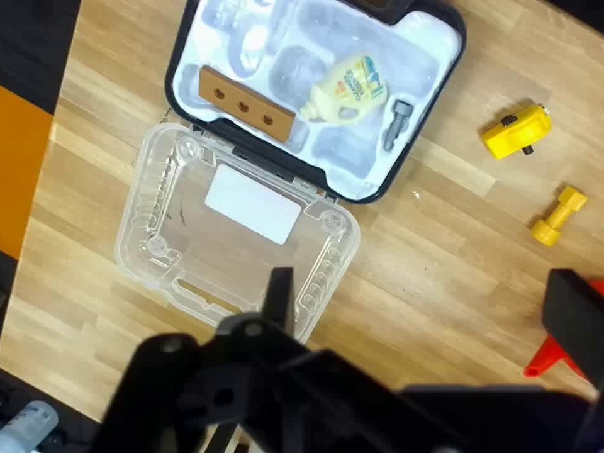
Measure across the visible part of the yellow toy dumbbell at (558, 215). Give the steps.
Actual size ~ 7.0 cm
Edges: (539, 241), (577, 190)
Apparent size = sqrt((577 - 539)**2 + (241 - 190)**2) = 64 px
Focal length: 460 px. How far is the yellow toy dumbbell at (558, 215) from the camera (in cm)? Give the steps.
Depth = focal length * actual size / apparent size = 460 * 7.0 / 64 = 50.3 cm
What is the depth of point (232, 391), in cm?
11.4
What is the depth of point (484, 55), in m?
0.50
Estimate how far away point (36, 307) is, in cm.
78.9
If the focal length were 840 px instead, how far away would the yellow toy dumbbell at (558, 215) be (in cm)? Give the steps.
Depth = focal length * actual size / apparent size = 840 * 7.0 / 64 = 91.9 cm
